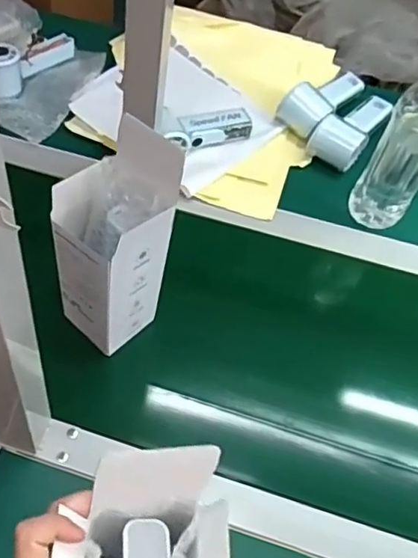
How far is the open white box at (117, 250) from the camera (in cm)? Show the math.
Edges: (135, 117), (94, 344)
Actual size ≈ 21.7 cm
Size in pixels = sqrt((135 - 94)^2 + (344 - 117)^2) = 231 px
Focal length ≈ 590 px
Distance = focal length * actual size / size in pixels = 590 * 21.7 / 231 = 55.4 cm
